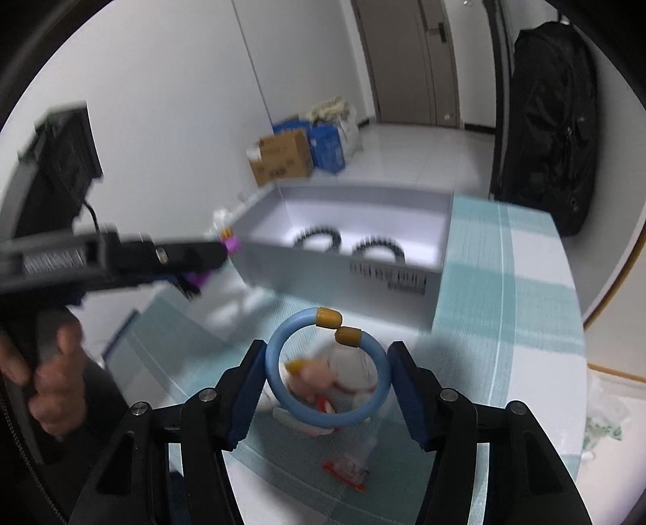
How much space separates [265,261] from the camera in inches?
7.54

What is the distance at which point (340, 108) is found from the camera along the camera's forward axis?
116.4cm

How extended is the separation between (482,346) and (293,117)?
1.577 m

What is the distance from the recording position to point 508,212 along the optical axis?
0.235 m

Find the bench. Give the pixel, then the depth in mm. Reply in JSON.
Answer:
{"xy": [505, 323], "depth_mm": 150}

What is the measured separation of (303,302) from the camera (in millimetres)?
209

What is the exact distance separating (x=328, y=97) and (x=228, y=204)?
119.4 centimetres

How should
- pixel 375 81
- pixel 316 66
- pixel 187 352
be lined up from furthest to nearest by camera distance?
pixel 375 81
pixel 316 66
pixel 187 352

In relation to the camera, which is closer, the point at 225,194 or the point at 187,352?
the point at 187,352

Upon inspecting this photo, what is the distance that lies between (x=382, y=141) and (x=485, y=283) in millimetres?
1907

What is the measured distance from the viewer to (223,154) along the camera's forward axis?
967 mm

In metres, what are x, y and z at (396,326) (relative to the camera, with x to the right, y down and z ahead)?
(0.048, 0.033, 0.173)

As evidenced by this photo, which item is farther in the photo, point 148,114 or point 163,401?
point 148,114

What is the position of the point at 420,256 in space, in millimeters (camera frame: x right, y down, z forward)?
(82, -22, 213)

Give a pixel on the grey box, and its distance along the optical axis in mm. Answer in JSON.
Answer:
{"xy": [388, 278], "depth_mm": 144}

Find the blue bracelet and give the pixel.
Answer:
(327, 372)

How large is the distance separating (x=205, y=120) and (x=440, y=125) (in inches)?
79.96

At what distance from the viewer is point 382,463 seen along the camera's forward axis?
0.363 ft

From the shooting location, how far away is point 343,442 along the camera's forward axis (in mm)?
124

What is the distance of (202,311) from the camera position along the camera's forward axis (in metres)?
0.226
